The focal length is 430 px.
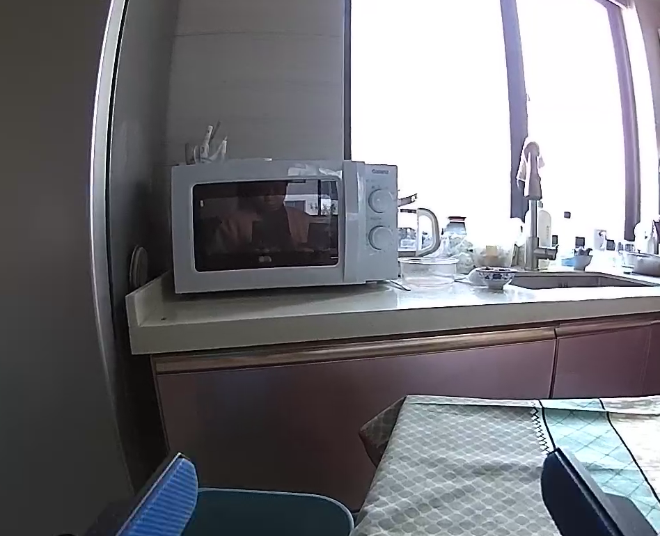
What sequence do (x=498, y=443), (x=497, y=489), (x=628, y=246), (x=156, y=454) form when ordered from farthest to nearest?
(x=628, y=246)
(x=156, y=454)
(x=498, y=443)
(x=497, y=489)

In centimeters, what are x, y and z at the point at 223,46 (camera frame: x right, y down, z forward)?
(-30.9, -63.9, 108.8)

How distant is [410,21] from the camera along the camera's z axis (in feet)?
4.42

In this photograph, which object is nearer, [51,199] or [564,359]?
[51,199]

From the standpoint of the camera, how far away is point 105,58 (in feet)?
1.54

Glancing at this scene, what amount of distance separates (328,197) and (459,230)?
0.61m

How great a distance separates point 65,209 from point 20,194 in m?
0.07

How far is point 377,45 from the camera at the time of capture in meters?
1.33

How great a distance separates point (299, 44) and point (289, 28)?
59 mm

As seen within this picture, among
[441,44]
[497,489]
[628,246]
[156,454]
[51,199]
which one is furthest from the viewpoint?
[628,246]

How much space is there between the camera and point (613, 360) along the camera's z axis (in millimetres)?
783

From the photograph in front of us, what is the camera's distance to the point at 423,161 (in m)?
1.39

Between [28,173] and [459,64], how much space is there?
55.38 inches

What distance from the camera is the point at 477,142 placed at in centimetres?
142.8

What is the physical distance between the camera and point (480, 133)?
56.25 inches

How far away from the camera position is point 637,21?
56.95 inches

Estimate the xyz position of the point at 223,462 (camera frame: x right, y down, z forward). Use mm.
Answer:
(-175, 301, 617)

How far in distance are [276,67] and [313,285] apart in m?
0.70

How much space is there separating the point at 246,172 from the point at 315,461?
1.735 feet

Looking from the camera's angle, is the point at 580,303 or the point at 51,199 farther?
the point at 580,303

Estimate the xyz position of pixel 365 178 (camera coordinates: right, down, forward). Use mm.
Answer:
(69, -179, 845)

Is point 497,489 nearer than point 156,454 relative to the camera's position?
Yes

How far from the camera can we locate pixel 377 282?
0.94m
